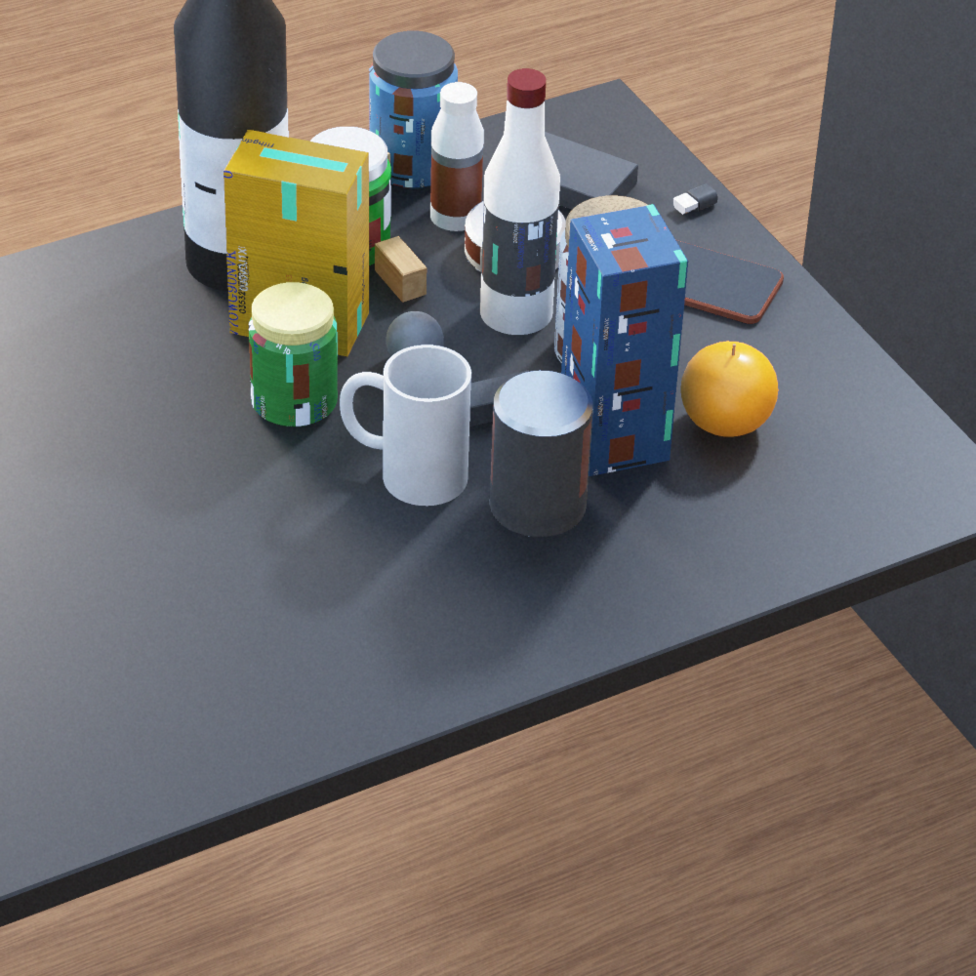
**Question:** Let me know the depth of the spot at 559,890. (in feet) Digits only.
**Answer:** 9.2

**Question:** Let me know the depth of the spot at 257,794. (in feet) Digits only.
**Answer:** 6.7

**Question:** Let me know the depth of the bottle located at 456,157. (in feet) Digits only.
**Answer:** 8.0

